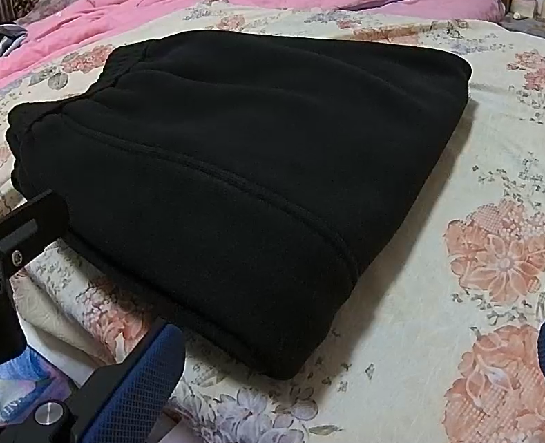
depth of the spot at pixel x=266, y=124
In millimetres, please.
around 235 millimetres
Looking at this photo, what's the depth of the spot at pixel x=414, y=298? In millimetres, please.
around 194 millimetres
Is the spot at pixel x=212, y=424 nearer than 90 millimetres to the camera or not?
no
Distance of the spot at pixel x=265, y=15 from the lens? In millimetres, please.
around 688 millimetres
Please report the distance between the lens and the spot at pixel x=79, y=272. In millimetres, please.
around 253 millimetres
